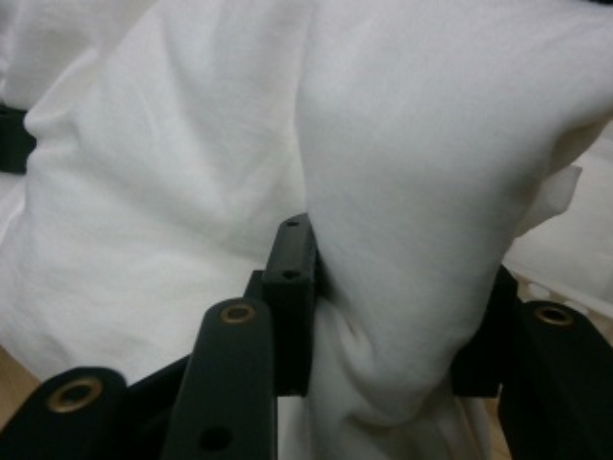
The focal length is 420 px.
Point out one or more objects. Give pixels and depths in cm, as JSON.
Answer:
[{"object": "cloth", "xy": [403, 240], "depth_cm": 7.0}]

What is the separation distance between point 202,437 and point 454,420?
0.056 meters

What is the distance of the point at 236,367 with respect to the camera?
0.060 m

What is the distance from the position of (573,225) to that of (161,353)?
0.267 meters

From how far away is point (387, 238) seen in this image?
0.236 ft

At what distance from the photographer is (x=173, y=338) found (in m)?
0.101

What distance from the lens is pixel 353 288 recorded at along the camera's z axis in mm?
80

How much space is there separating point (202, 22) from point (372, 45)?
0.195 feet

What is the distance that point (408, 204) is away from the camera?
0.067 meters

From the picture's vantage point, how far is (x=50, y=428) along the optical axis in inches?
2.07

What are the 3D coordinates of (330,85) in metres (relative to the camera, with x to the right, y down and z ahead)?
(0.005, -0.028, 0.079)

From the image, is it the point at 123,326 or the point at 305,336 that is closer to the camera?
the point at 305,336

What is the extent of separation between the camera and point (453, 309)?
69 millimetres

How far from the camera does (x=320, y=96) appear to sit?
0.264 ft

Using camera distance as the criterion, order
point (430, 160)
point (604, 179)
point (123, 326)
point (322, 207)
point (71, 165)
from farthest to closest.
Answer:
point (604, 179)
point (71, 165)
point (123, 326)
point (322, 207)
point (430, 160)

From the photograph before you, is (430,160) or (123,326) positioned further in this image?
(123,326)

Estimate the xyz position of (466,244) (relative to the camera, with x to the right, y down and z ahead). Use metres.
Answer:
(0.025, 0.002, 0.065)

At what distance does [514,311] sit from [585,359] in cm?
1.5
